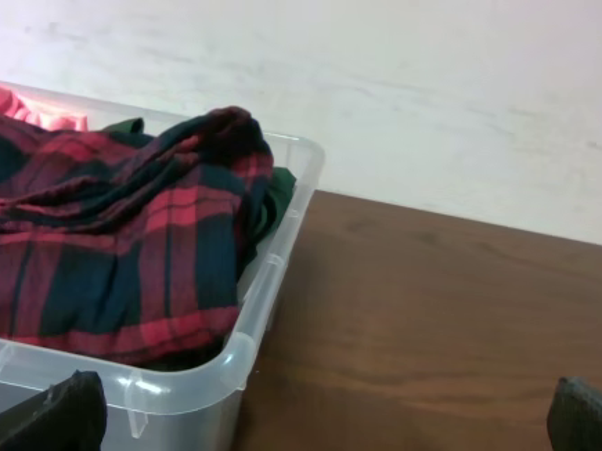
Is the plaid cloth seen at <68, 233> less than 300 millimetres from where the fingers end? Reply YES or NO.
YES.
